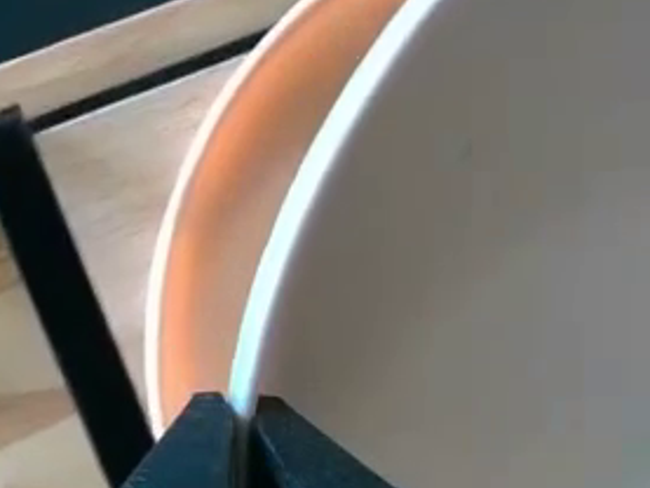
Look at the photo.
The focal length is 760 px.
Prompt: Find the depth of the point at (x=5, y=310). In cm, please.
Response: The camera sees the point at (x=5, y=310) at a depth of 28.4 centimeters.

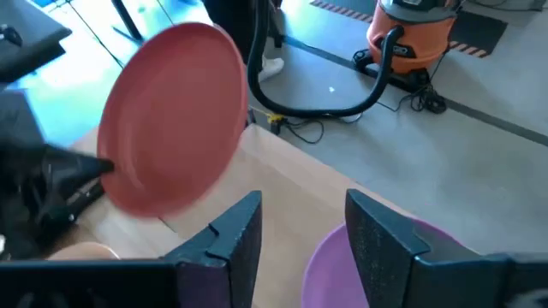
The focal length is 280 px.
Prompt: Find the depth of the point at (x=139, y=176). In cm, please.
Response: The camera sees the point at (x=139, y=176) at a depth of 29.7 centimeters.

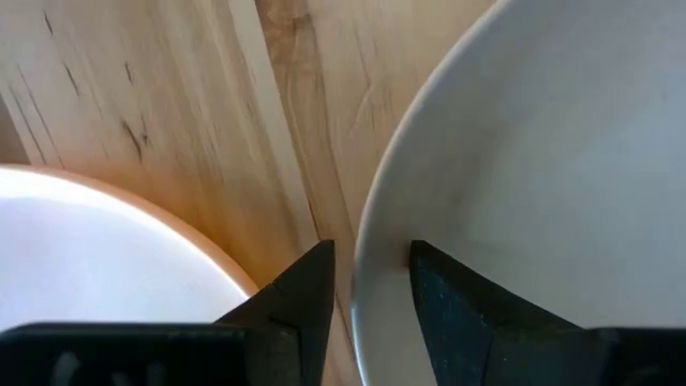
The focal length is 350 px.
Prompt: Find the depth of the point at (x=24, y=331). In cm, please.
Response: The camera sees the point at (x=24, y=331) at a depth of 3.4 centimeters.

